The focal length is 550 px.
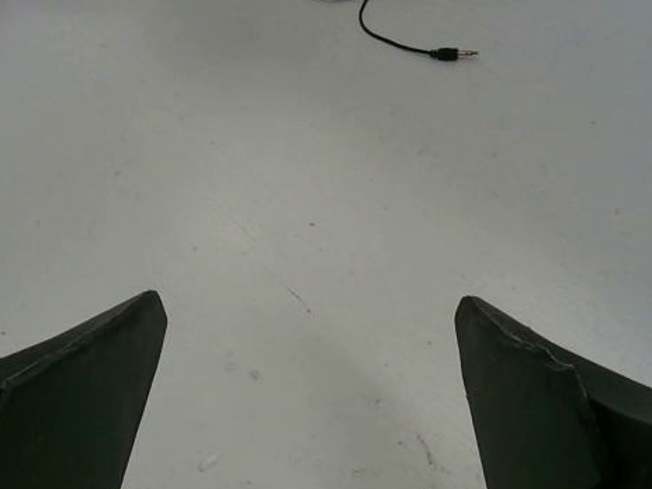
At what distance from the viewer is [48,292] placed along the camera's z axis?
0.364 meters

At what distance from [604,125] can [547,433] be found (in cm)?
32.3

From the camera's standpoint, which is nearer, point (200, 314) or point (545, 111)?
point (200, 314)

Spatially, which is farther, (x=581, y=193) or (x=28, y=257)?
(x=28, y=257)

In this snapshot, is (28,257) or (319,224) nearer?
(319,224)

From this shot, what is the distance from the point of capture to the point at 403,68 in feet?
1.340

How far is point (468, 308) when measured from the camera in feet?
0.472

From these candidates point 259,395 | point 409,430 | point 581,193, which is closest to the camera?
point 409,430

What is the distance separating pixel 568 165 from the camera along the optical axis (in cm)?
34.7

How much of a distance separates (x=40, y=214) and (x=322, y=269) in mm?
216

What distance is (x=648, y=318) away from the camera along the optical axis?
29.5 cm

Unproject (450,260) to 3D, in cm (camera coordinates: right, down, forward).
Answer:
(7.5, 1.0, 32.9)

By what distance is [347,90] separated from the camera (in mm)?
407

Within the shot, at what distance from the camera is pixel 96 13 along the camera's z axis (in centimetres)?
50.0

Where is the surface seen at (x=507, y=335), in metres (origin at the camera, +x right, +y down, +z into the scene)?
(0.038, 0.019, 0.113)

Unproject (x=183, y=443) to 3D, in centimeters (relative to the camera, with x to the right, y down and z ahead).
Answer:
(-7.9, 11.0, 30.2)

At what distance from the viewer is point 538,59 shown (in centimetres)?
39.2

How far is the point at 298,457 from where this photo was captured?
290 mm

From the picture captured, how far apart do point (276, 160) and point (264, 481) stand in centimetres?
20.8

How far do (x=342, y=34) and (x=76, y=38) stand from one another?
239 millimetres

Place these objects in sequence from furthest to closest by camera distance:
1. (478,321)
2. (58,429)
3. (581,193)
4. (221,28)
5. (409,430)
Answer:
1. (221,28)
2. (581,193)
3. (409,430)
4. (478,321)
5. (58,429)

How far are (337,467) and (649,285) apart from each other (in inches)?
7.82

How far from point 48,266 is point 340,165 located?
211mm
